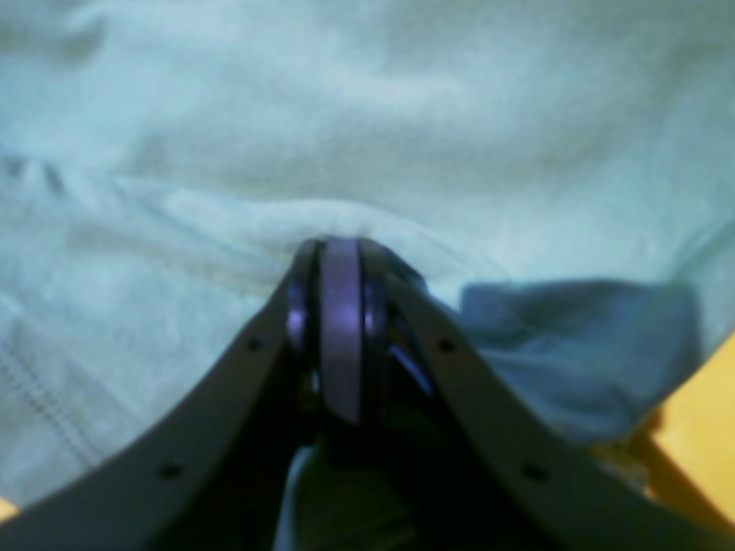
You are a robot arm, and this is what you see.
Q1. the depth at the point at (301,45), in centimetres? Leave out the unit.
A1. 12.1

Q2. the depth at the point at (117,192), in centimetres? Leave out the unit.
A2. 12.3

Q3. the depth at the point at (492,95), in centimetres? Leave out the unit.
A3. 11.7

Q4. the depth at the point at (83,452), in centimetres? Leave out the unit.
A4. 11.3

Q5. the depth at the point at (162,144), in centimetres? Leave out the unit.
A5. 12.4

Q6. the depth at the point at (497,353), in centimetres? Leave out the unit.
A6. 10.8

